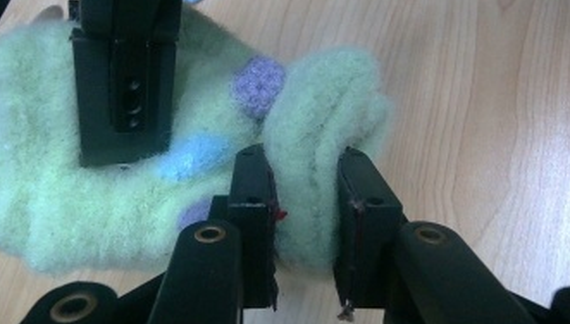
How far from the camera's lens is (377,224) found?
0.076 metres

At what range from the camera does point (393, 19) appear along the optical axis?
0.733ft

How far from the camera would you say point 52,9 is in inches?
14.12

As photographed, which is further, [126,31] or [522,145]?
[522,145]

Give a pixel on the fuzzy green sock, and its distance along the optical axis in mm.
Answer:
(159, 164), 91 mm

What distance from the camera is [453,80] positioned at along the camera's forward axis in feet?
0.652

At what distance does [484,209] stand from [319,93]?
0.120 metres

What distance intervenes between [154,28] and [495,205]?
16.1cm

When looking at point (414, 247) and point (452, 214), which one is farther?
point (452, 214)

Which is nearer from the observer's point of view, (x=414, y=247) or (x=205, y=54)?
(x=414, y=247)

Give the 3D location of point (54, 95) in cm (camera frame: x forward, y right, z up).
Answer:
(9.6, -6.2, 1.8)

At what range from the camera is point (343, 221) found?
3.41 inches

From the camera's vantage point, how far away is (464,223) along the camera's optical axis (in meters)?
0.173

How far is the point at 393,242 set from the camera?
0.076 m

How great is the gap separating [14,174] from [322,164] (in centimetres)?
8.2

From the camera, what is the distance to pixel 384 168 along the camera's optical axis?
0.635 feet

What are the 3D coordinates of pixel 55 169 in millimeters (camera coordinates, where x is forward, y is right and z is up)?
(88, -56, -2)

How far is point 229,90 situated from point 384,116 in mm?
43
